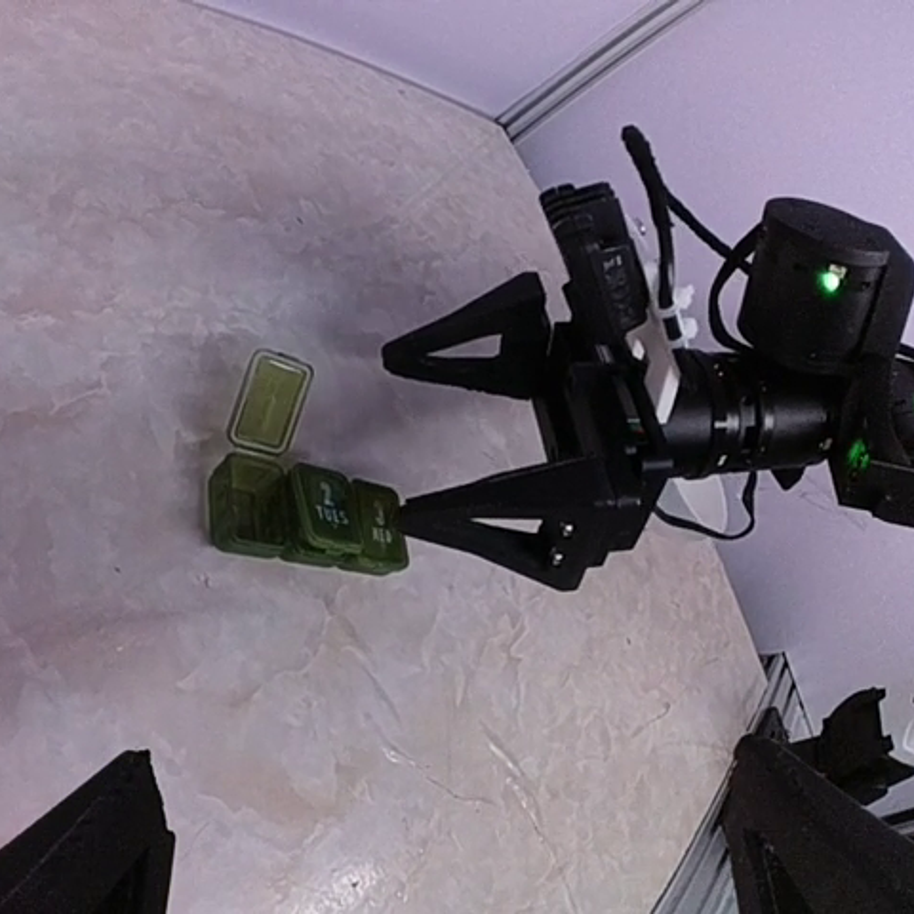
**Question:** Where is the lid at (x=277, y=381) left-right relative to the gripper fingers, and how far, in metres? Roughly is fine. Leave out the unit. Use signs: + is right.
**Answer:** -0.07

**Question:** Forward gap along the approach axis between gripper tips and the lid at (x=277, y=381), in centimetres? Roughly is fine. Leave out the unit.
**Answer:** 19

